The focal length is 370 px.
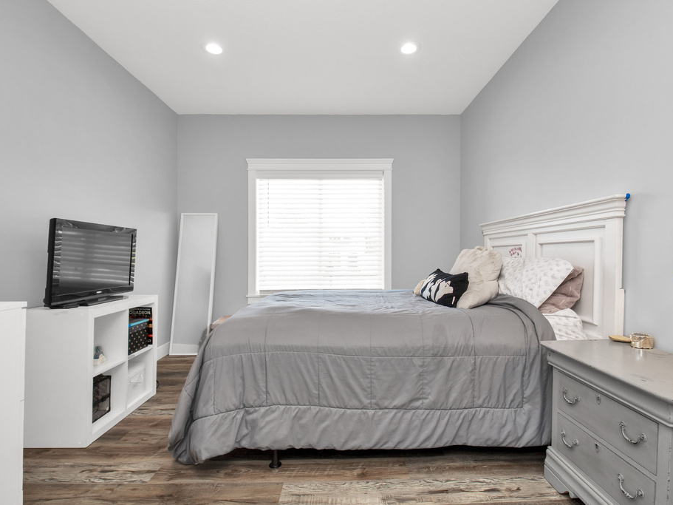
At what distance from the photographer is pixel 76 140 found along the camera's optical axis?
2.63 meters

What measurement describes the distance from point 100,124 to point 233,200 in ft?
4.95

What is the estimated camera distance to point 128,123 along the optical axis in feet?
10.8

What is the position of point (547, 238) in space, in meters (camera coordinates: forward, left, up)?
(2.31, -1.36, 0.09)

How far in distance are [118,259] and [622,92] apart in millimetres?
3191

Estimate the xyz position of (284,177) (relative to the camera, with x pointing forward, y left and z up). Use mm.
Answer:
(4209, 578, 855)

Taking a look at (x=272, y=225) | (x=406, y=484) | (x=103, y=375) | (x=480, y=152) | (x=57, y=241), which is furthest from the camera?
(x=272, y=225)

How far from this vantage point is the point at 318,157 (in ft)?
13.7

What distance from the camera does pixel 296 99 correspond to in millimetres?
3773

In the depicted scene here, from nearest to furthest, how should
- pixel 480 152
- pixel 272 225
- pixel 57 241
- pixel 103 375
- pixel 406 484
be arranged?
pixel 406 484 → pixel 57 241 → pixel 103 375 → pixel 480 152 → pixel 272 225

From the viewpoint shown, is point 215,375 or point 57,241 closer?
point 215,375

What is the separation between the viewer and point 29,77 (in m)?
2.26

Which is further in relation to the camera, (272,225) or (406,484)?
(272,225)

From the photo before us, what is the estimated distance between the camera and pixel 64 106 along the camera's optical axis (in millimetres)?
2538

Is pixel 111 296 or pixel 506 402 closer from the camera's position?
pixel 506 402

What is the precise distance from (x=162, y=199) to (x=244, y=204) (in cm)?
83

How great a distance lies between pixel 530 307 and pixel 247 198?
324cm

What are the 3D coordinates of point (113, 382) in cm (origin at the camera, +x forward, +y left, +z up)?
(244, 143, -84)

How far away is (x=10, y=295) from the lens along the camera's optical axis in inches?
84.4

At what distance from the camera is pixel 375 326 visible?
1830 millimetres

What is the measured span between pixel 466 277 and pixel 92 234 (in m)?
2.38

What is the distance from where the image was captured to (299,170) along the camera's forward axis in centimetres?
419

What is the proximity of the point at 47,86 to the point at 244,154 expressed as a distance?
1971 mm
